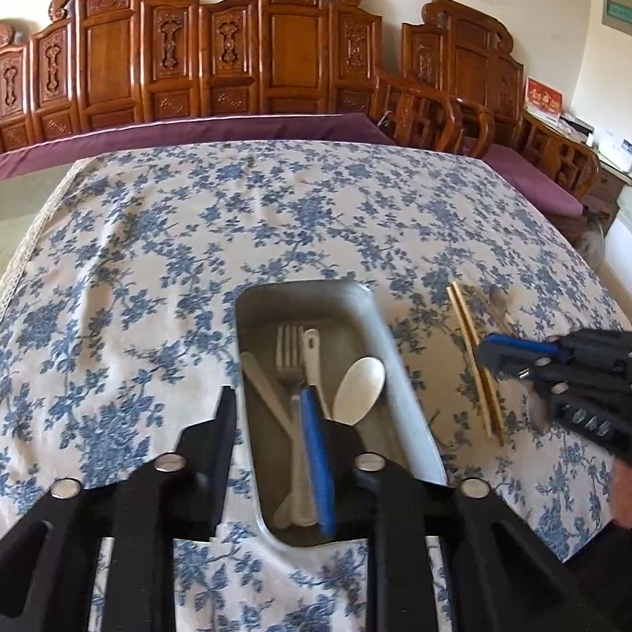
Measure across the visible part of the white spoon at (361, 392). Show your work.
True size ≈ 3.4 cm
Edges: (340, 382), (377, 400)
Size in pixels = √((377 − 340)² + (400 − 382)²) = 41 px
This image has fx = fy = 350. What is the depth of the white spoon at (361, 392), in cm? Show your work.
Distance = focal length × true size / size in pixels = 350 × 3.4 / 41 = 29.0 cm
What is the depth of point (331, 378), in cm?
29.8
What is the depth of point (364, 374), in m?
0.278
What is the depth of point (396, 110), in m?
1.031
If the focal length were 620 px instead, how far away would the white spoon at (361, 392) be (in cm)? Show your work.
Distance = focal length × true size / size in pixels = 620 × 3.4 / 41 = 51.4 cm
